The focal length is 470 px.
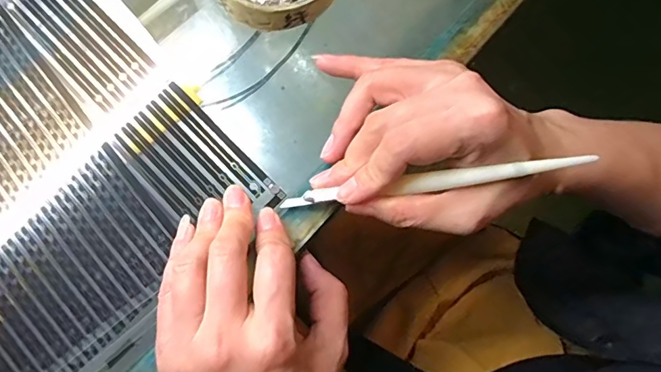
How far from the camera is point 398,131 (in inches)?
8.92

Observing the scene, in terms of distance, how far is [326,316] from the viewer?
9.87 inches

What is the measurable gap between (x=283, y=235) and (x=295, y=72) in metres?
0.251

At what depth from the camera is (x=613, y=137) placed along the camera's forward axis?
11.15 inches

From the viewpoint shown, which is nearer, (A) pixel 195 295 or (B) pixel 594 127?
(A) pixel 195 295

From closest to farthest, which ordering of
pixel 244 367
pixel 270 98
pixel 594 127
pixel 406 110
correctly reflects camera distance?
pixel 244 367
pixel 406 110
pixel 594 127
pixel 270 98

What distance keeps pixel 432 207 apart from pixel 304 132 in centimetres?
22.3

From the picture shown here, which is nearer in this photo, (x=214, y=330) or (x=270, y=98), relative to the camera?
(x=214, y=330)

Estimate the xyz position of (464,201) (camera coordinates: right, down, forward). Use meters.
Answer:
(0.065, 0.007, 0.246)

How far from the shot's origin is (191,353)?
0.206 metres

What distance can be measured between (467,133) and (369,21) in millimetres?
280

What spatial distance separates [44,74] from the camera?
0.254 meters

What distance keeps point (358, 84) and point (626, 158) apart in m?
0.152

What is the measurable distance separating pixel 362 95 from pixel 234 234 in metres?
0.100

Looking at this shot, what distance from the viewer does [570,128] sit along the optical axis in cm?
27.7

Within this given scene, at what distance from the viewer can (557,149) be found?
265 millimetres

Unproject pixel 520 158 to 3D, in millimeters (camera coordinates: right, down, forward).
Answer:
(89, -14, 239)

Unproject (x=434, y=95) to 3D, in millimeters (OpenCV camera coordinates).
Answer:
(50, -45, 239)

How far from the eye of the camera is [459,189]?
0.804 ft

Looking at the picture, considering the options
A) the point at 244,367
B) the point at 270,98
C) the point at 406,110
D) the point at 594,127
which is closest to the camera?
the point at 244,367

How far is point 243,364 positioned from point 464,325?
0.283 meters

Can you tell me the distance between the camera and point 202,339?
0.205 metres

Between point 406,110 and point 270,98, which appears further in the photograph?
point 270,98
